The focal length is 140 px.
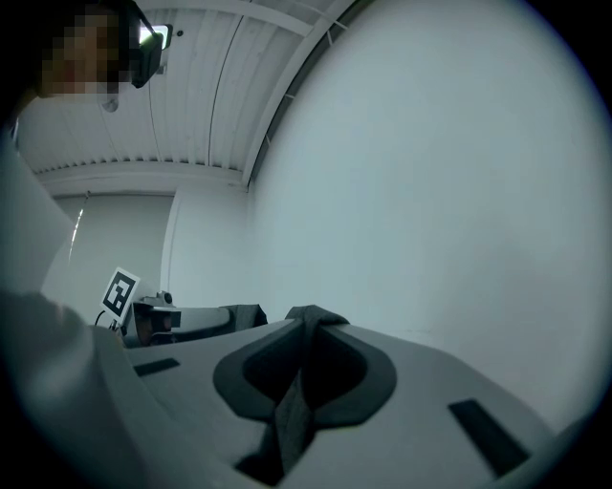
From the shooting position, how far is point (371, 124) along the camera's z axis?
380 millimetres

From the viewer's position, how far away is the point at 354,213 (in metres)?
0.445

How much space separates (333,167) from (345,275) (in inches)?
16.78

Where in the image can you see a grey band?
(290,414)

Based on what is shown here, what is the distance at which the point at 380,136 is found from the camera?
356mm

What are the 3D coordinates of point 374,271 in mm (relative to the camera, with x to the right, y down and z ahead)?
(183, 73, 371)

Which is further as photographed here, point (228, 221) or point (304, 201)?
point (228, 221)

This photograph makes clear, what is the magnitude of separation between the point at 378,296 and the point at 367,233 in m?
0.178

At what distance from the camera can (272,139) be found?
1.455 meters

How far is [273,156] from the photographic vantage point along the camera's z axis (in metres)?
1.297

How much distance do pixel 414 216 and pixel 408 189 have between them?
6.9 centimetres

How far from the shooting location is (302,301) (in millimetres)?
674

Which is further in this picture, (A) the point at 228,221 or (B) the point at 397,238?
(A) the point at 228,221

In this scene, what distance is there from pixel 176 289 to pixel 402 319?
6.480 feet

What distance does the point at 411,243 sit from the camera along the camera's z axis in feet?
0.952

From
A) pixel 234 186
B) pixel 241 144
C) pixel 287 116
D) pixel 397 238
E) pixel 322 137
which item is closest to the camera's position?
pixel 397 238

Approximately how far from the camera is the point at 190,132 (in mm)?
1174

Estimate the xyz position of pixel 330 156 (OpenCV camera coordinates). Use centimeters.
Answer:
(9.9, -38.4, 56.1)
